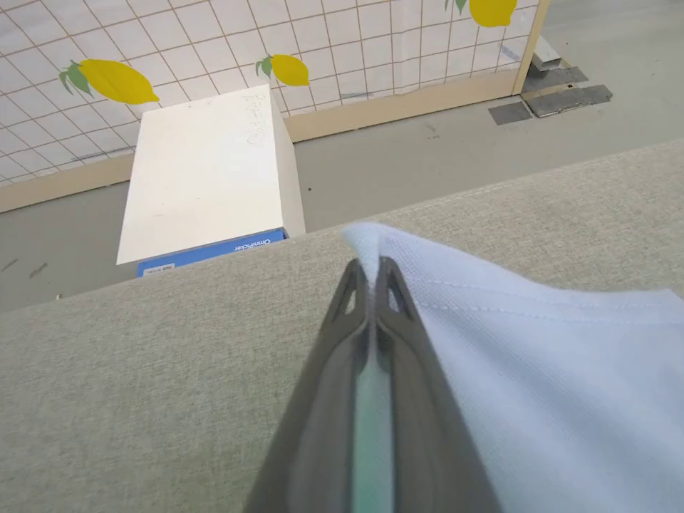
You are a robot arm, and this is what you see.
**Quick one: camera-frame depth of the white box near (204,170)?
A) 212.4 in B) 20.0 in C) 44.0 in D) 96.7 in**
B) 20.0 in

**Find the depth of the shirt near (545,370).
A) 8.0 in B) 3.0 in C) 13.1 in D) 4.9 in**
D) 4.9 in

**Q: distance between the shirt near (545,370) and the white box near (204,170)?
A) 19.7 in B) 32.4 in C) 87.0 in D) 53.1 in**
A) 19.7 in

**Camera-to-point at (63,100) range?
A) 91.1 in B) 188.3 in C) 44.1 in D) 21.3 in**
D) 21.3 in

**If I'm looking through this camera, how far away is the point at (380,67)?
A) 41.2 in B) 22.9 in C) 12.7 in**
B) 22.9 in

